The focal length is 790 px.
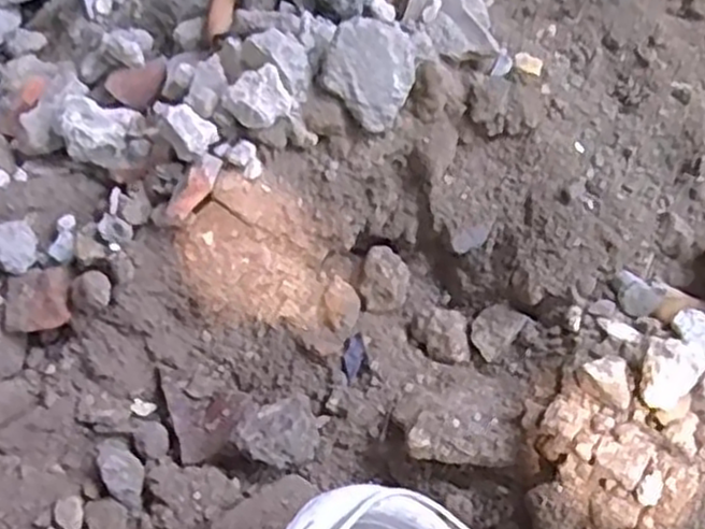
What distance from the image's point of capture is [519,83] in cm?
64.4

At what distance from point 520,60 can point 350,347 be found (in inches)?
10.70

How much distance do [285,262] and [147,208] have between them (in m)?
0.116

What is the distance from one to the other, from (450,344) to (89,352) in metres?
0.298

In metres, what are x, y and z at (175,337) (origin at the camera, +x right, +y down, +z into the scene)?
(-0.149, 0.064, 0.683)

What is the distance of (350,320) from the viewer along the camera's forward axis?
0.661 meters

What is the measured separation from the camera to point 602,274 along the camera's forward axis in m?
0.625

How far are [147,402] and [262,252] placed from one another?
0.168m

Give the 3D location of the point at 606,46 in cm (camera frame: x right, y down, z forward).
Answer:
(22.6, -19.1, 69.7)

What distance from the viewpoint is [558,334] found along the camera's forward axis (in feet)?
2.008

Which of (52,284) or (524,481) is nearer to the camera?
(524,481)

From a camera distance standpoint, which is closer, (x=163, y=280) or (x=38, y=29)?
(x=163, y=280)

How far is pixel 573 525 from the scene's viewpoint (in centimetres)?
51.5

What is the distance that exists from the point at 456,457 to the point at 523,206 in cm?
21.6

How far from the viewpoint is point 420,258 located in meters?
0.695

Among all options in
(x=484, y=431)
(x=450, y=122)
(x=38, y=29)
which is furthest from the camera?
(x=38, y=29)

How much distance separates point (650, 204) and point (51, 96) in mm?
509

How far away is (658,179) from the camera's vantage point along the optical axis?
66.3 centimetres

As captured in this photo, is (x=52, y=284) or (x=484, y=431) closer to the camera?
(x=484, y=431)

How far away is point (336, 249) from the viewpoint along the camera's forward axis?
2.177 feet

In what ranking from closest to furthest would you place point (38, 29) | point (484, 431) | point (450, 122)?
point (484, 431) → point (450, 122) → point (38, 29)

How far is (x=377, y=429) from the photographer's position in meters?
0.618

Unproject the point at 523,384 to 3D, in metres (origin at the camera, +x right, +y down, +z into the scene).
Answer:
(0.136, 0.095, 0.605)
